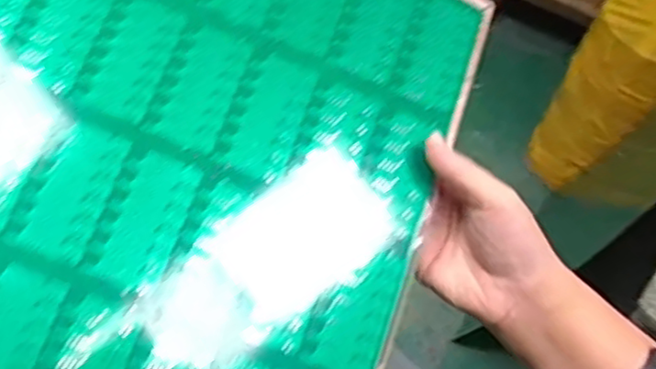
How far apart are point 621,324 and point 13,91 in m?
0.38

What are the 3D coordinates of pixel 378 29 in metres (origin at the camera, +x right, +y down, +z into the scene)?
(0.029, -0.097, 0.443)

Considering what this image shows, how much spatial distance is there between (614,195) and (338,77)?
114.3 cm

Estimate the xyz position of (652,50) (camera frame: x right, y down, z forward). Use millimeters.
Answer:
(521, -214, 1223)

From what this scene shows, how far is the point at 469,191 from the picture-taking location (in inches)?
15.83

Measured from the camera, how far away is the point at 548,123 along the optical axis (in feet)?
4.62

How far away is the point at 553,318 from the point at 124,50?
29.5 cm

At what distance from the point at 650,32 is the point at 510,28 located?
18.93 inches

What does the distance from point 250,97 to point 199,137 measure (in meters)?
0.04

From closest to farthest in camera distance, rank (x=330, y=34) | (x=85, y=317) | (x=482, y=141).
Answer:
(x=85, y=317) → (x=330, y=34) → (x=482, y=141)

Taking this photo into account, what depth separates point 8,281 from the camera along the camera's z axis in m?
0.32

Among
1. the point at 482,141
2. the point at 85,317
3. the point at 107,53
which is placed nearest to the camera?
the point at 85,317

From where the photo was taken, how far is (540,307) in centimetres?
40.4

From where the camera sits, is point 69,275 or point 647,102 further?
point 647,102

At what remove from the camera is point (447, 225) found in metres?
0.43

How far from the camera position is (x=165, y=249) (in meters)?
0.35

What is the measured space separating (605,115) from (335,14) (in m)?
1.02

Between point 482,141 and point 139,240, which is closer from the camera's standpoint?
point 139,240

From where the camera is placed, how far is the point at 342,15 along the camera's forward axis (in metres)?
0.43

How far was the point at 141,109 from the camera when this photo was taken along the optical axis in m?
0.37

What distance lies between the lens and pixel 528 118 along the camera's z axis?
1.55 meters

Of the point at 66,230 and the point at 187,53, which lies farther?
the point at 187,53

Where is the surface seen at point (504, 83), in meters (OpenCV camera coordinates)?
(0.378, -0.220, 1.588)
